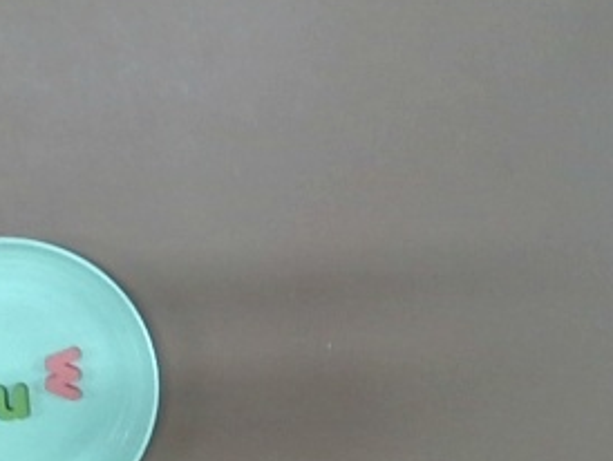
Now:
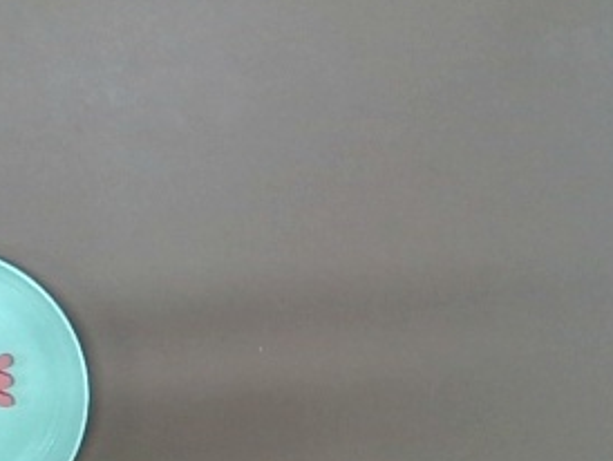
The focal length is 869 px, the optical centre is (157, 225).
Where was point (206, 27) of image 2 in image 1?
[282, 20]
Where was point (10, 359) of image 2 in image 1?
[77, 352]
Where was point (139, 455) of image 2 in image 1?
[207, 450]
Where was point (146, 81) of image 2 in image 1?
[220, 74]
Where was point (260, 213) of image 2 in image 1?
[333, 208]
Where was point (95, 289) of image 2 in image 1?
[165, 283]
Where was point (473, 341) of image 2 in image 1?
[545, 340]
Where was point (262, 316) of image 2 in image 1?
[333, 312]
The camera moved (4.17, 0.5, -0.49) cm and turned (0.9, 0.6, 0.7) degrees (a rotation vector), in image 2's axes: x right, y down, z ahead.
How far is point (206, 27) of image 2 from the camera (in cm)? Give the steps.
Same point in image 1: (282, 20)
Lens distortion: small
Corrected for the turn = (282, 20) rotated by (-0.9, -0.6, -0.7) degrees = (270, 33)
Shift in x = 270 - 206 = 64 px
Pixels from centre = 270 - 157 = 113 px
Depth = (focal length * move right - pixels from centre * move ahead) / shift = (869 * 4.17 - 113 * (-0.49)) / 64 = (3623.73 - (-55.37)) / 64 = 3679.1 / 64 = 57.5 cm
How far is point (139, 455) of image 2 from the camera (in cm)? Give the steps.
Same point in image 1: (207, 450)
Lens distortion: small
Corrected for the turn = (207, 450) rotated by (-0.9, -0.6, -0.7) degrees = (201, 464)
Shift in x = 201 - 139 = 62 px
Pixels from centre = 201 - 157 = 44 px
Depth = (focal length * move right - pixels from centre * move ahead) / shift = (869 * 4.17 - 44 * (-0.49)) / 62 = (3623.73 - (-21.56)) / 62 = 3645.29 / 62 = 58.8 cm
